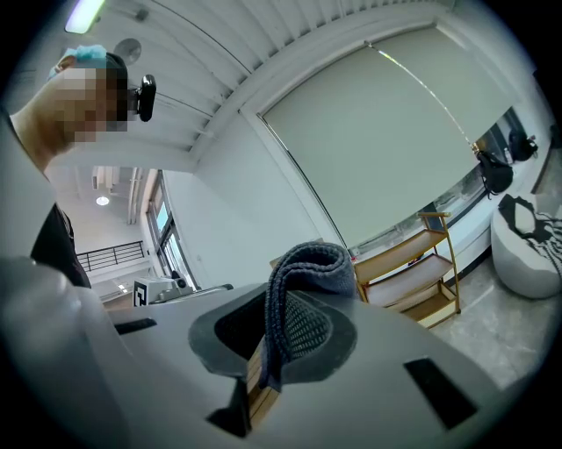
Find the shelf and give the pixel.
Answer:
[409,284]

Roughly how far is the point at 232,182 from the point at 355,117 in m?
1.578

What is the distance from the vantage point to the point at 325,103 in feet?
3.818

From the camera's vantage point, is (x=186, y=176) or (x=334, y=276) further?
(x=186, y=176)

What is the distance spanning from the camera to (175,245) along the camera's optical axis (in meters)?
3.287

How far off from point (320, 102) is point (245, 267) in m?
2.217

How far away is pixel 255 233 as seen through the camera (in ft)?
4.809

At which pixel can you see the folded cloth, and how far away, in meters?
(334, 274), 0.085 meters

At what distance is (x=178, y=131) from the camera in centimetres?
139.0

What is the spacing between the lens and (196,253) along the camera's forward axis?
2164mm

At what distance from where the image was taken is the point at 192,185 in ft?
6.585

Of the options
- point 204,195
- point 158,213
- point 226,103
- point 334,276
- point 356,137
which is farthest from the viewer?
point 158,213

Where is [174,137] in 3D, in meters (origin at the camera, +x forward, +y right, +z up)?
(1.404, -1.512, 1.206)

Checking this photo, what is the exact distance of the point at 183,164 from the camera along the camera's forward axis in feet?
5.642

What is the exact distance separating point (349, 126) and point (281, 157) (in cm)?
78.6

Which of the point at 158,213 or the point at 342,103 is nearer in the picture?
the point at 342,103

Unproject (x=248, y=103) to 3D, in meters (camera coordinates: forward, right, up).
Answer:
(1.340, -0.404, 1.505)

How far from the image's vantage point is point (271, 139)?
4.085 ft

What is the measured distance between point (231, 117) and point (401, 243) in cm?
238.6
